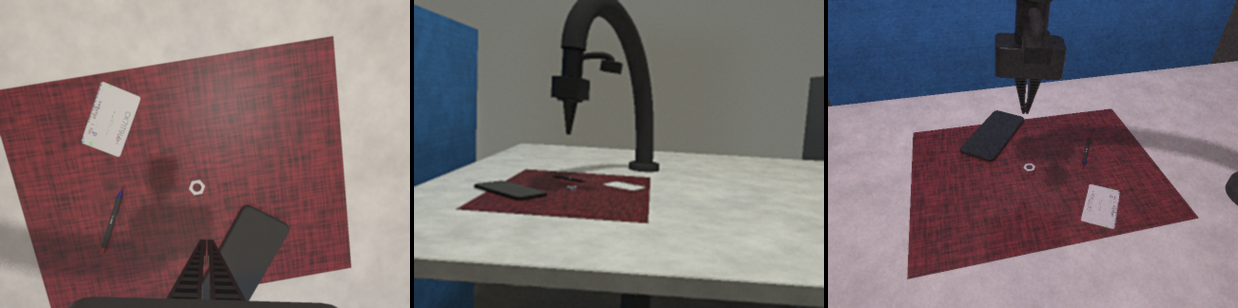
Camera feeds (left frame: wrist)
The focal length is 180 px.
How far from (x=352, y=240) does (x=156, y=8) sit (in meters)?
0.428

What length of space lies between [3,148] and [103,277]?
22.6 cm

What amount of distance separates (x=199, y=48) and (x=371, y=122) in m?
0.259

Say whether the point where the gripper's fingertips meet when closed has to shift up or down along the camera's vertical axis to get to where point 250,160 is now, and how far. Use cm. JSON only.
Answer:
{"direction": "up", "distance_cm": 5.8}

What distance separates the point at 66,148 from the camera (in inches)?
9.81

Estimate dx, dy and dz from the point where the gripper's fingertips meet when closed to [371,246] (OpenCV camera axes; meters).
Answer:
(0.253, 0.073, 0.142)

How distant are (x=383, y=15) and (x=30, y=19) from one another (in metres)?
0.456

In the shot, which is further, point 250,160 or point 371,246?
point 371,246

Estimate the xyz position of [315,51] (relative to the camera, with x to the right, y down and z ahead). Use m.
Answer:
(0.147, -0.136, 0.245)

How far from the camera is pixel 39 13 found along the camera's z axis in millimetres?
231

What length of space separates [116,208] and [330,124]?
318 millimetres

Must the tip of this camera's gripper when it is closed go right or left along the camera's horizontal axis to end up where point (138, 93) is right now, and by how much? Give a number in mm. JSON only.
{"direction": "left", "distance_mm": 89}

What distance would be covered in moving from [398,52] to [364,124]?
10.4 centimetres

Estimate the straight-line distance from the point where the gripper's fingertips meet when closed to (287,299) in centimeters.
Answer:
25.1

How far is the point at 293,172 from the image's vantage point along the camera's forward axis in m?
0.263

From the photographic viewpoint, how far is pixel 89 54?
0.782ft

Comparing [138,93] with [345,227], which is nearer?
[138,93]

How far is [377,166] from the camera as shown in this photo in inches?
10.52

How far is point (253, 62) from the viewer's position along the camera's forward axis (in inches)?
9.62

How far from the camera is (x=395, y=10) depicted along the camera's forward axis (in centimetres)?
24.4

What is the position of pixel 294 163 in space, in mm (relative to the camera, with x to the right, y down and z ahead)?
(126, 13, 261)

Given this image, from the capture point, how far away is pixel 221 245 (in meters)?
0.270

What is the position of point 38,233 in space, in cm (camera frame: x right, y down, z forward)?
(-23.6, 11.2, 26.1)

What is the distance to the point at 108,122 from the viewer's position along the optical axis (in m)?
0.246
